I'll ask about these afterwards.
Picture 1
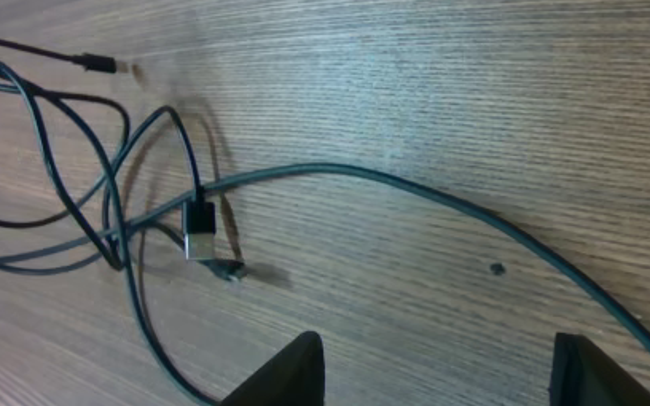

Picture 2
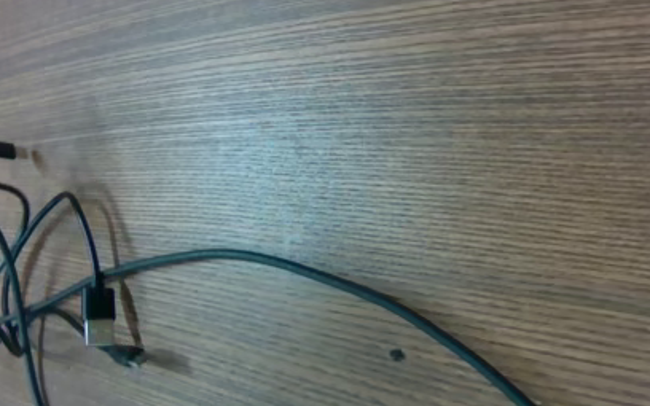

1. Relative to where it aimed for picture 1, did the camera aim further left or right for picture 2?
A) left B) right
B
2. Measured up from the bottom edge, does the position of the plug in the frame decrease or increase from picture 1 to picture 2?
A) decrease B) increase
A
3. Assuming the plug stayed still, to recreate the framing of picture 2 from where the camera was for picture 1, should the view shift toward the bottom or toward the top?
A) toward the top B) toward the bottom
A
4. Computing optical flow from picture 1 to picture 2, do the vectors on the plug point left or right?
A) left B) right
A
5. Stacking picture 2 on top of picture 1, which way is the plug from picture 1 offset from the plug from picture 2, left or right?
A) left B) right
B
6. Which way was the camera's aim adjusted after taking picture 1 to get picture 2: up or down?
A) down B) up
B
